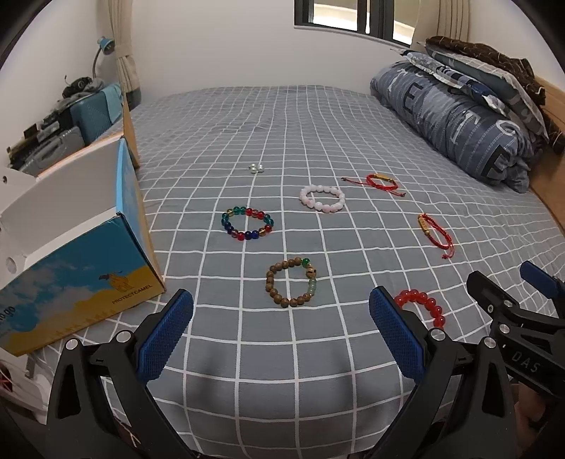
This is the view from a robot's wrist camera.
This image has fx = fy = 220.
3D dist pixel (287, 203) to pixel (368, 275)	15.8 cm
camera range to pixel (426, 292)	21.4 cm
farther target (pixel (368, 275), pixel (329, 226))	pixel (329, 226)
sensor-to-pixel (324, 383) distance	14.8 cm
